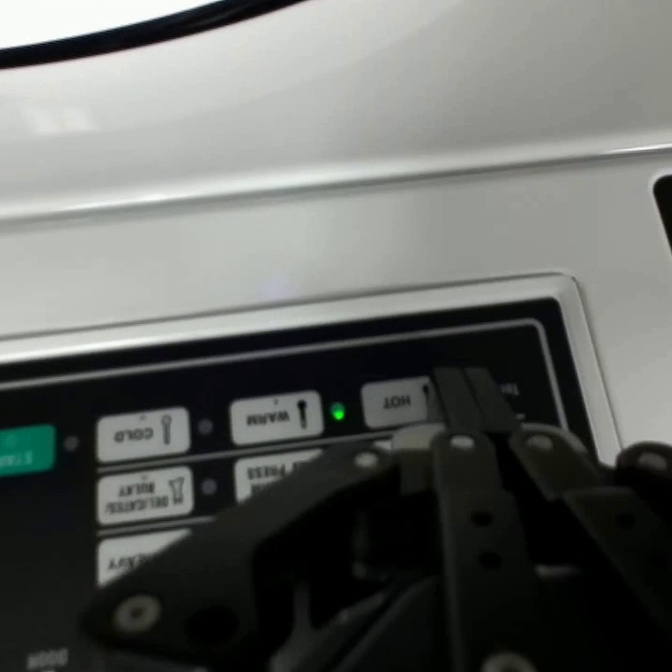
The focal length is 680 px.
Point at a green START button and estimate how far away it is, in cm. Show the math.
Position in the image: (12, 451)
Edge pixels: (4, 430), (10, 475)
Apparent span = √((10 - 4)² + (475 - 430)²) = 45 px
True span ≈ 1.2 cm
Depth = focal length × true span / apparent span = 680 × 1.2 / 45 = 18.1 cm
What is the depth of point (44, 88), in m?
0.23
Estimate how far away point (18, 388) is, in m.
0.18
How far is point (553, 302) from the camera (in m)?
0.18
